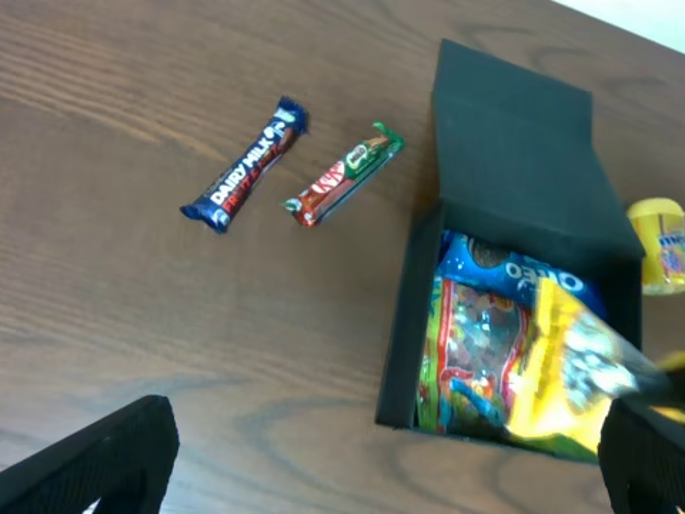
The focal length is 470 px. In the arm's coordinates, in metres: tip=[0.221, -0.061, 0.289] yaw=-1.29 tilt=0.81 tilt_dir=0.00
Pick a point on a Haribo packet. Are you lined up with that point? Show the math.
Haribo packet: at (474, 363)
Where the gripper would land if it went straight down: (277, 410)
Error right in the picture ≈ 0.160 m
Error up in the picture ≈ 0.039 m
Picture right, in the arm's axes = (cos(yaw), sin(yaw)) = (cos(-1.29), sin(-1.29)) = (0.277, -0.961)
Picture up, in the arm's axes = (-sin(yaw), cos(yaw)) = (0.961, 0.277)
Move = error right * picture right + error up * picture up = 0.160 * (0.277, -0.961) + 0.039 * (0.961, 0.277) = (0.082, -0.143) m
New position = tip + move = (0.221, -0.061) + (0.082, -0.143) = (0.303, -0.204) m
Length of the move = sqrt(0.082^2 + (-0.143)^2) = 0.165 m
Lined up (within 0.02 m)? 0.165 >= 0.02, so no
